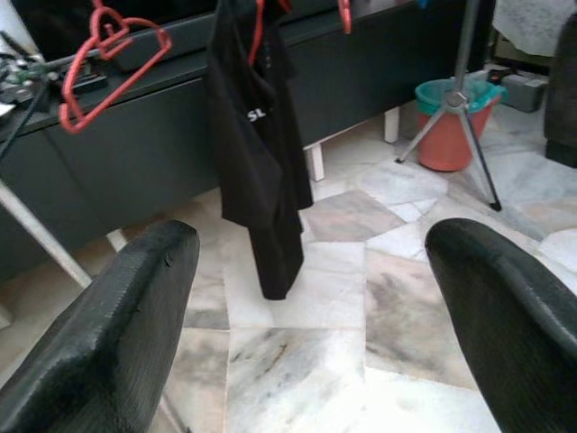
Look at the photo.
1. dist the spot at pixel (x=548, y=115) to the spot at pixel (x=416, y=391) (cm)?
Around 104.0 centimeters.
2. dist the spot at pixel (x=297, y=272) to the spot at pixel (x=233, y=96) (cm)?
Around 51.9 centimeters.
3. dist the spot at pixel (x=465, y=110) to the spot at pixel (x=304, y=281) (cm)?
Around 70.1 centimeters.
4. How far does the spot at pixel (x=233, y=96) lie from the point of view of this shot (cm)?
Around 60.6 centimeters.
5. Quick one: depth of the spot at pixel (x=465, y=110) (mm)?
Around 1094 millimeters.
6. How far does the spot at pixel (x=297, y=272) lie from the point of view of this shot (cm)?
Around 97.3 centimeters.
